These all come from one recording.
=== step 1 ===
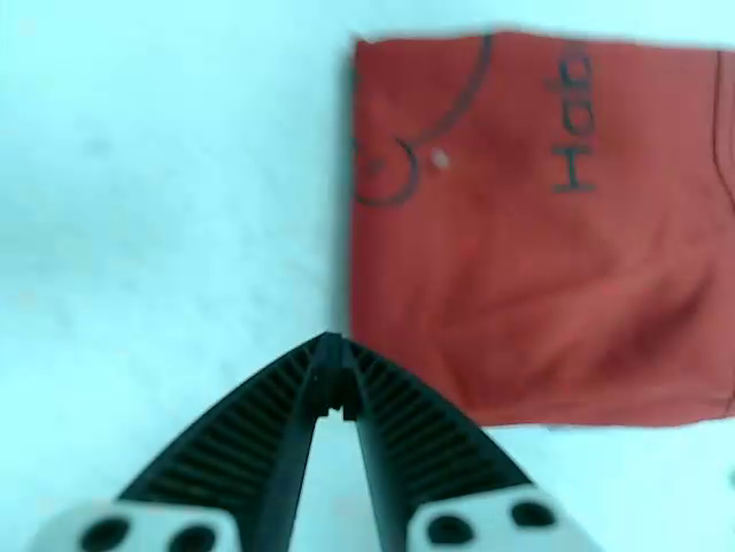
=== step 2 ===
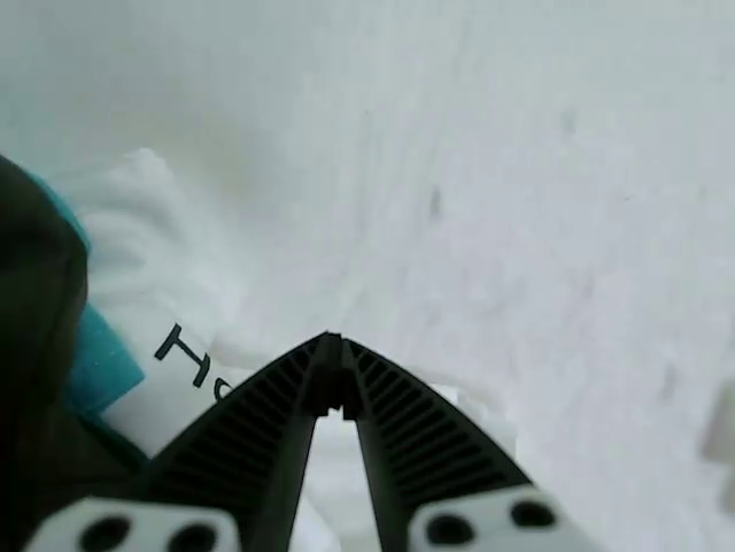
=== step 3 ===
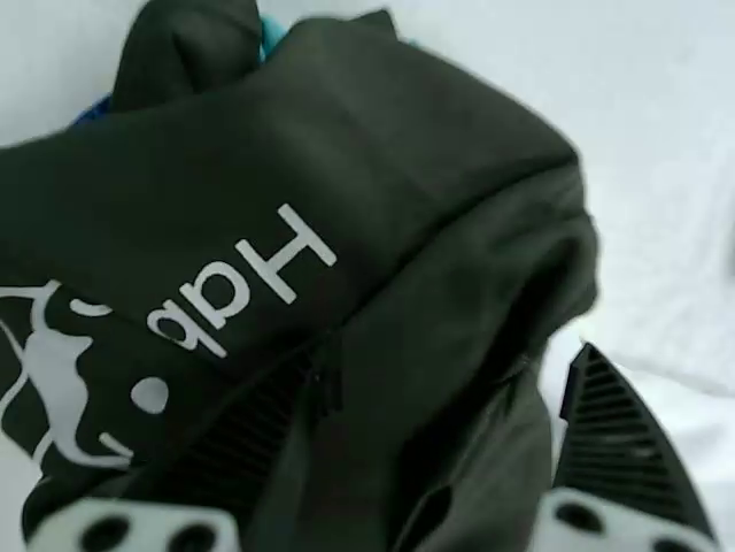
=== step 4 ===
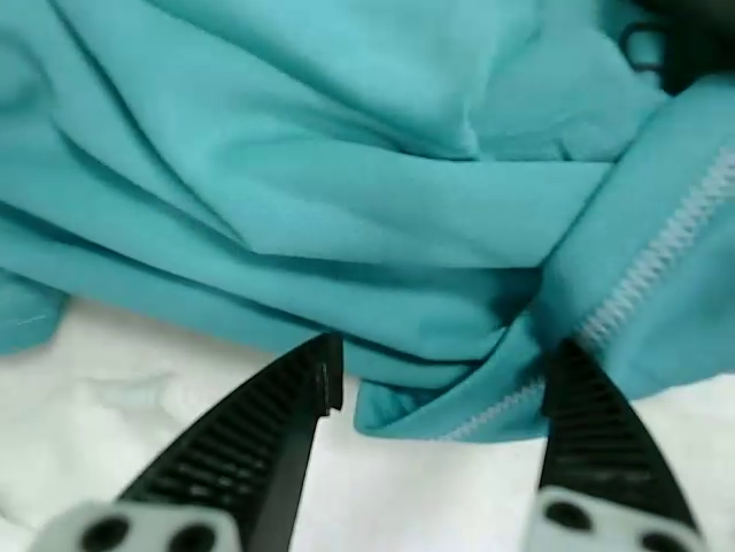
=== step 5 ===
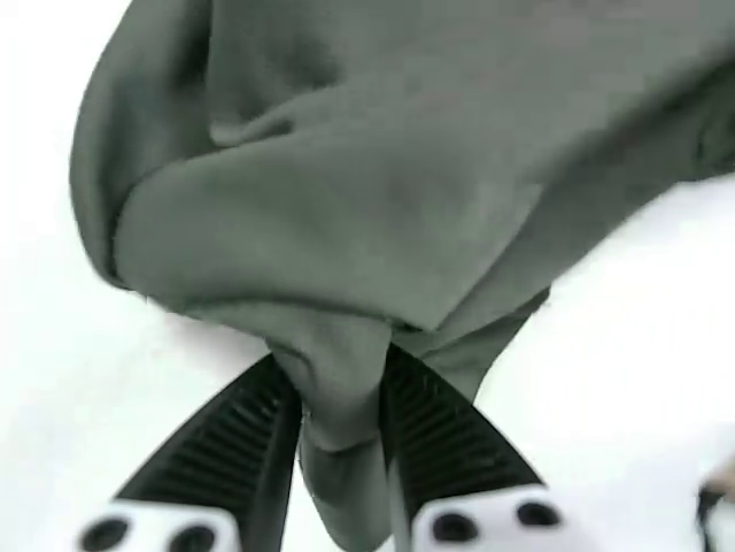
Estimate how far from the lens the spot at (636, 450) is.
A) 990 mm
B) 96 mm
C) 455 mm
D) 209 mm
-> D
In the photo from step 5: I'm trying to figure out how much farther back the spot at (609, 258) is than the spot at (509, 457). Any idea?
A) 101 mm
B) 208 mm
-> A
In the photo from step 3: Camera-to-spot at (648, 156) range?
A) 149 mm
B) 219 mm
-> B
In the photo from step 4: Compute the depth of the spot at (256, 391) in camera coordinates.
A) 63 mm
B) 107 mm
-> B
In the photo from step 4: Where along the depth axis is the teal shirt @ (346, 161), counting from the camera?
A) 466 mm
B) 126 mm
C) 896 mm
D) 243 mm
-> B
